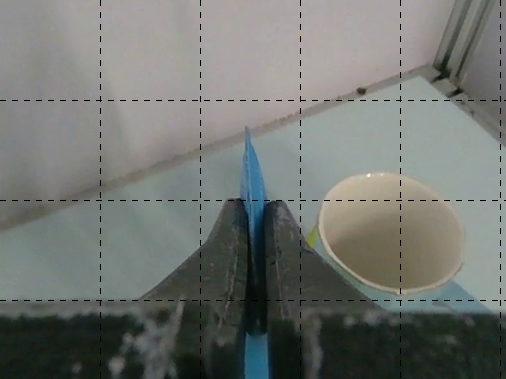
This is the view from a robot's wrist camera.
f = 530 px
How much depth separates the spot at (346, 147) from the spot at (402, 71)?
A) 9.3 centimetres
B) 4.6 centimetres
A)
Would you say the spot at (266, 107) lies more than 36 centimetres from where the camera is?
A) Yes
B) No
A)
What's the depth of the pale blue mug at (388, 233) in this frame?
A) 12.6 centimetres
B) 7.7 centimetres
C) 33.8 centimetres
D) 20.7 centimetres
C)
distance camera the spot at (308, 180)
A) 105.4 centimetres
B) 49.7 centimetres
B)
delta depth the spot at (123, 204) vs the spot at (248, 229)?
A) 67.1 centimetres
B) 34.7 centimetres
B)
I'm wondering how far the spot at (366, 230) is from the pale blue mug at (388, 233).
1.4 centimetres
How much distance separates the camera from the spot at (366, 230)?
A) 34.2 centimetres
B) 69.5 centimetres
A)
